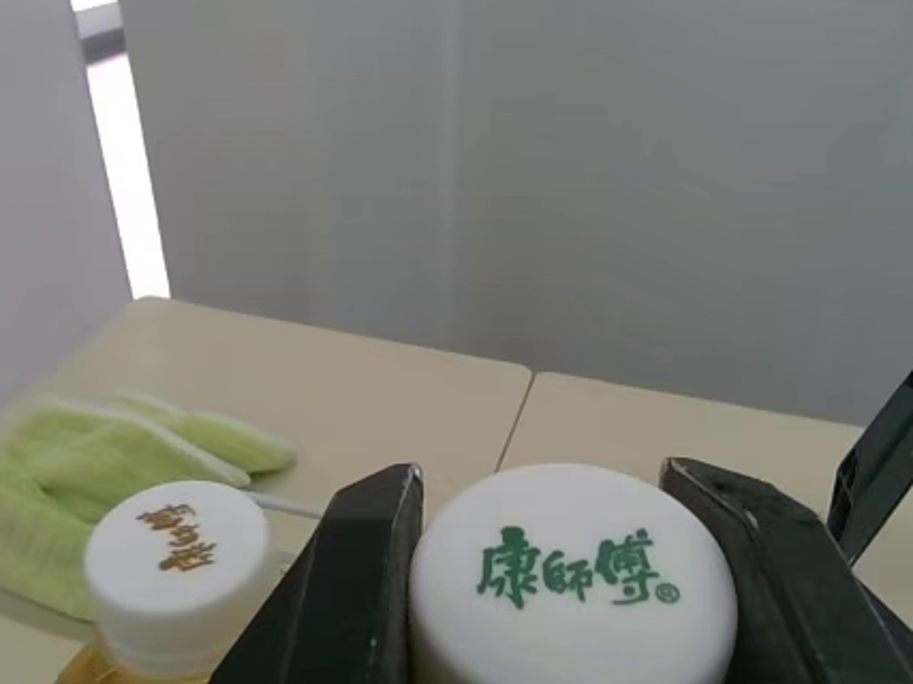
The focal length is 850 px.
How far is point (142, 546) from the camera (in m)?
0.132
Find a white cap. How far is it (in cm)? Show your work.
Location: (569, 593)
Edges: (413, 643), (732, 643)
Apparent span = 732 - 413 = 319 px
True span ≈ 2.8 cm
Distance from the camera = focal length × true span / apparent span = 850 × 2.8 / 319 = 7.5 cm
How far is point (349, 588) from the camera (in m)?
0.070
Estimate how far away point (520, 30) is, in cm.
80.1
